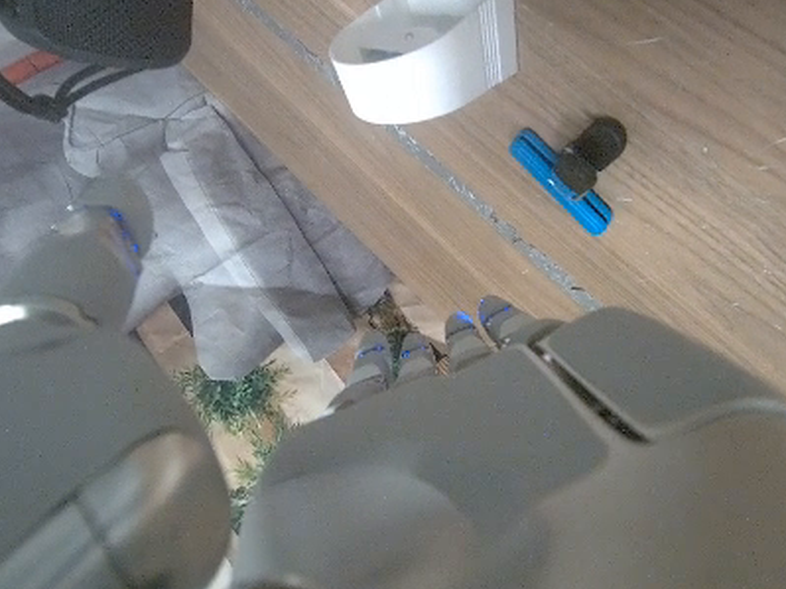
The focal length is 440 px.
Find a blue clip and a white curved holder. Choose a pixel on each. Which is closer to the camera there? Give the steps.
Blue clip: at (588, 207), depth ≈ 26.9 cm
White curved holder: at (426, 50), depth ≈ 20.5 cm
Depths: 20.5 < 26.9
Closer to the camera: white curved holder
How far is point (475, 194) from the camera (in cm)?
36.3
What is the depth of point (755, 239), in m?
0.218
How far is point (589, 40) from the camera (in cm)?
21.5
